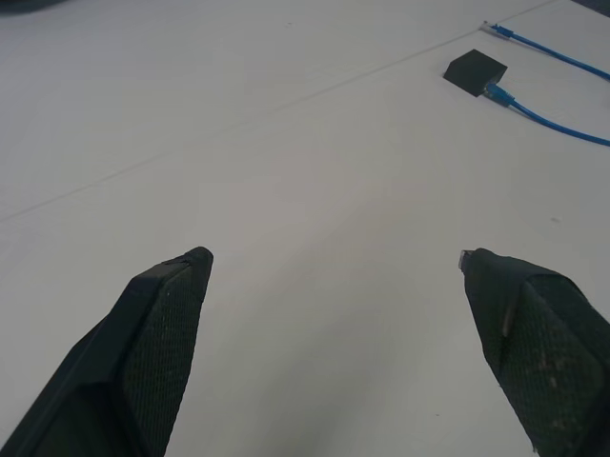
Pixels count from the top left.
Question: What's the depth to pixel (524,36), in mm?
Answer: about 458 mm

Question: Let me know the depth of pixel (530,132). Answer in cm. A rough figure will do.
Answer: about 34 cm

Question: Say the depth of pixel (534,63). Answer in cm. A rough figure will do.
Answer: about 42 cm

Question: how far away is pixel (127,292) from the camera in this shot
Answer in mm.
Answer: about 71 mm

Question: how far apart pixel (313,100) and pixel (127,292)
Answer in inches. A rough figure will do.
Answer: about 11 in

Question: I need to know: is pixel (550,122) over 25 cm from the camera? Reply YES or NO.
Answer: YES

